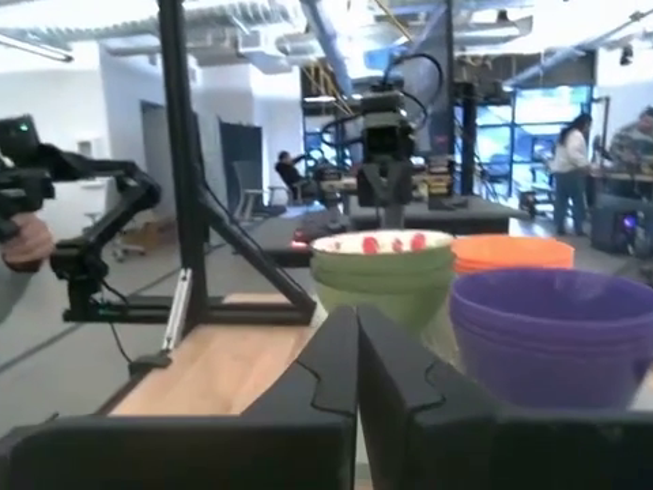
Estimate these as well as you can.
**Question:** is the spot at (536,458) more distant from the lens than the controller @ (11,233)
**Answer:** No

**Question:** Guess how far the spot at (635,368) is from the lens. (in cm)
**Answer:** Roughly 23.4 cm

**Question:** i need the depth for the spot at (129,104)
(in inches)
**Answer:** Roughly 196.1 in

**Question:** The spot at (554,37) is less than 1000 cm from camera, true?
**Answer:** Yes

